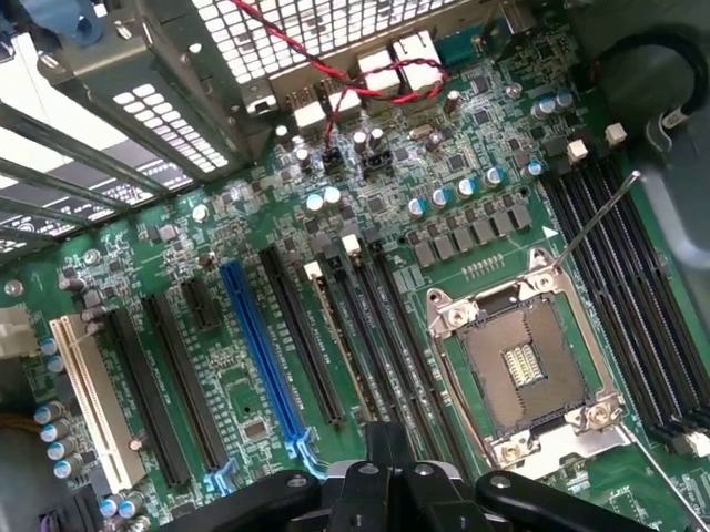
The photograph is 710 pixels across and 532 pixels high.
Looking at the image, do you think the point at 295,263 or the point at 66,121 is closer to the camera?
the point at 66,121

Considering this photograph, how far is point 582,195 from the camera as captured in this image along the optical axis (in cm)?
21.5

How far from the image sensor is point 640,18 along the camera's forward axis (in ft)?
0.604

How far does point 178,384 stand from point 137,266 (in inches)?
2.47

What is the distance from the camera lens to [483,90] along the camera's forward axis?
0.728 ft

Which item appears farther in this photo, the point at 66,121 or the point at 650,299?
the point at 650,299

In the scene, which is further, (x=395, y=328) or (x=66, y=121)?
(x=395, y=328)

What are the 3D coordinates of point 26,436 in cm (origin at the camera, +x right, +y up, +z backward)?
(-15.7, -7.9, -20.7)

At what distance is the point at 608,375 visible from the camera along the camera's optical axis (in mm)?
216

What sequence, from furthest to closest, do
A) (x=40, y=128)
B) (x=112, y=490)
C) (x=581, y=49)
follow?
(x=581, y=49), (x=112, y=490), (x=40, y=128)

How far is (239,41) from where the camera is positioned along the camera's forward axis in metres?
0.155

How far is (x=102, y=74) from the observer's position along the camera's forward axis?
0.372ft

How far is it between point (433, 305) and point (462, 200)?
5.5cm

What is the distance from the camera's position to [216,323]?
21.5 cm

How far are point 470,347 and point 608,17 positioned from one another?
0.167 metres

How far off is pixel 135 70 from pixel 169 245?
11.6 centimetres

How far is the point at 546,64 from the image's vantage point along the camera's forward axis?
0.734 feet

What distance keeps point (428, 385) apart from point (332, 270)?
73 millimetres

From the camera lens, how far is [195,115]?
15.4 cm

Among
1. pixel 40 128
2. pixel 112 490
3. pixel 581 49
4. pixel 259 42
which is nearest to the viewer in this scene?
pixel 40 128

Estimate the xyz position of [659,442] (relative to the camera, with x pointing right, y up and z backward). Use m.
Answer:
(0.149, -0.084, -0.210)

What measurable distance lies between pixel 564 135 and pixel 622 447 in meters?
0.160

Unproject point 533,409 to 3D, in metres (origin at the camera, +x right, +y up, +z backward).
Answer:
(0.088, -0.068, -0.214)
